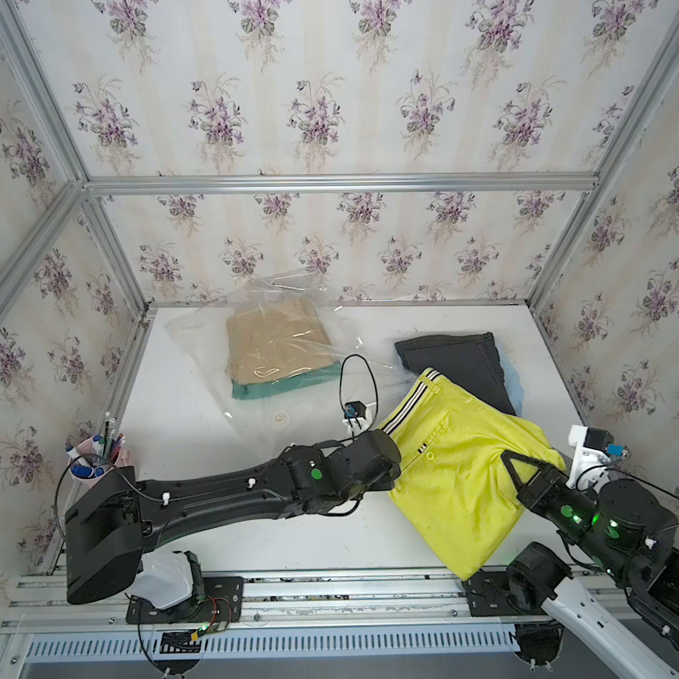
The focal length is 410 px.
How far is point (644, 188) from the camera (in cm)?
88.5
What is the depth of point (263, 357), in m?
1.04
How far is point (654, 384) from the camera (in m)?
0.86
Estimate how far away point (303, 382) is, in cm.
98.9
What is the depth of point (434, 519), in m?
0.68
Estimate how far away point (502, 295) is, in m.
1.28
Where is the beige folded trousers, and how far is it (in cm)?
(279, 339), 100.3 cm
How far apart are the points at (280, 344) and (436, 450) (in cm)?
44.8
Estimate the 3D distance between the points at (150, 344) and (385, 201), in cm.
73.0
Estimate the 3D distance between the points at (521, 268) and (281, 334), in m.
0.73
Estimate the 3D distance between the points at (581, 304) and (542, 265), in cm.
17.0
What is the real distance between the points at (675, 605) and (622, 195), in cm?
84.1
